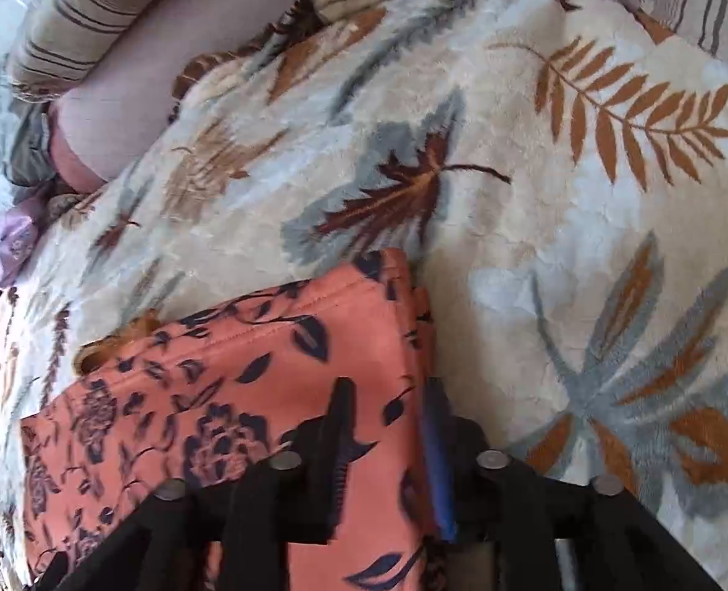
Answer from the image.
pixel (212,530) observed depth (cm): 6.8
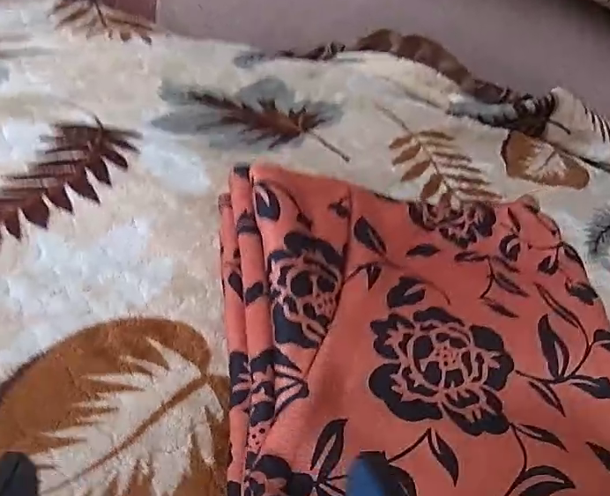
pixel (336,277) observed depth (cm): 24.1
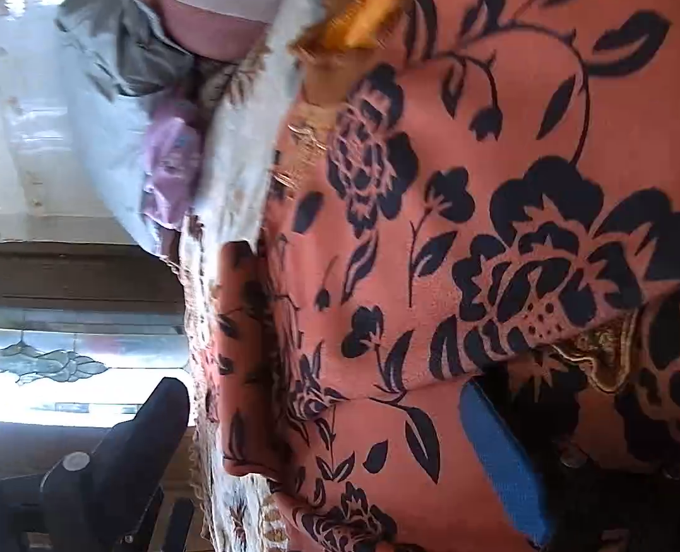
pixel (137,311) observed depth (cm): 108.3
